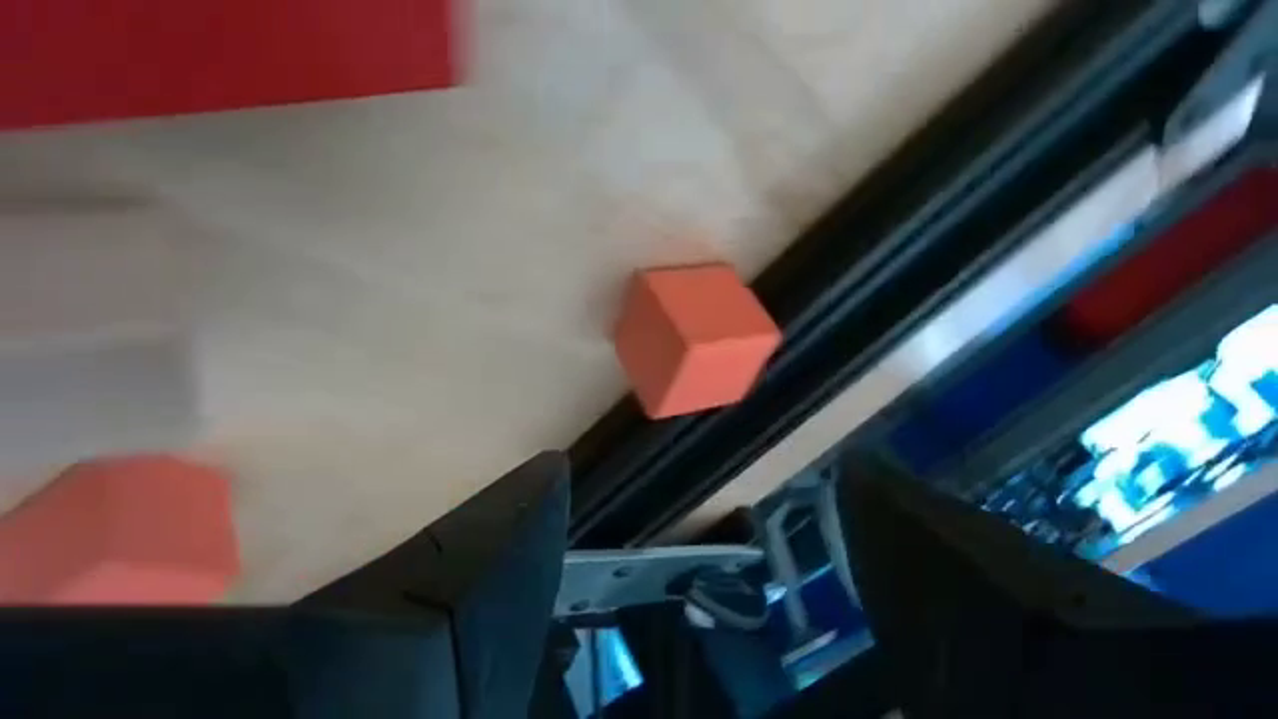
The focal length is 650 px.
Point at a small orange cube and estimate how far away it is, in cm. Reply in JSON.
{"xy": [699, 336], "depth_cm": 16.6}
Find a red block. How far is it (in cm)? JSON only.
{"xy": [116, 538], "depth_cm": 13.0}
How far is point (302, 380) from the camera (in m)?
0.153
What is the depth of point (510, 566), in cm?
7.4
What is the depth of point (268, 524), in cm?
19.0
